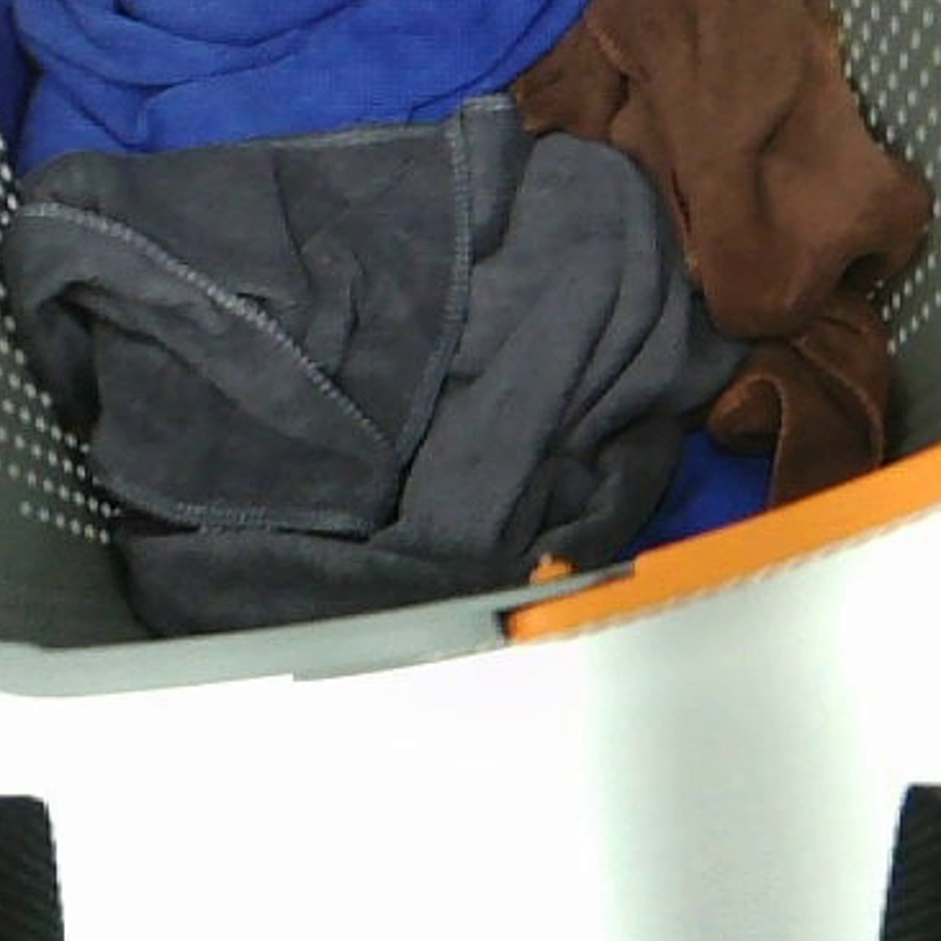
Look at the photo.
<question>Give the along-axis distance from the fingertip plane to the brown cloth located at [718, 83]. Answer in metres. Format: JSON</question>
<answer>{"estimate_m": 0.291}</answer>
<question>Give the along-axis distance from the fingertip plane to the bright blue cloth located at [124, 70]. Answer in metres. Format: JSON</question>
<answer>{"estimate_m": 0.325}</answer>
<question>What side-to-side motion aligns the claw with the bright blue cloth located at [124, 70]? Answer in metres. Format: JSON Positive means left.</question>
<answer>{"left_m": 0.103}</answer>
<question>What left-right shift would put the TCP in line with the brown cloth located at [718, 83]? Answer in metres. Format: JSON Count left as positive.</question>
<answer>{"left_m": -0.076}</answer>
